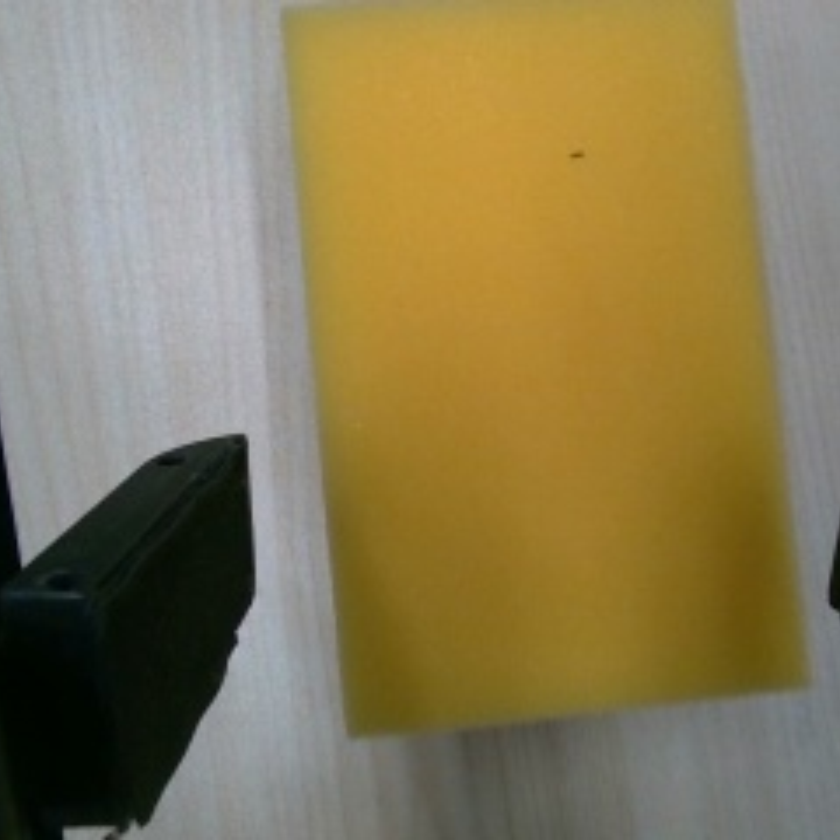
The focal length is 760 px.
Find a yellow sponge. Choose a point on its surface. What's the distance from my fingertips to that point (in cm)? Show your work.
Where the fingertips would meet: pixel (528, 463), depth ~ 11.2 cm
Yellow sponge: pixel (558, 502), depth ~ 11.2 cm
Ahead = object depth - fingertip depth = 11.2 - 11.2 = 0.0 cm
Right of the fingertips ~ 0.4 cm
Down from the fingertips ~ 0.6 cm
Total distance = sqrt(ahead**2 + right**2 + down**2) = sqrt(0.0**2 + 0.4**2 + 0.6**2) = 0.7 cm
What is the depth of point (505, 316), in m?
0.112
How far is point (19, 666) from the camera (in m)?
0.062
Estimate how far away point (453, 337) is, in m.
0.112
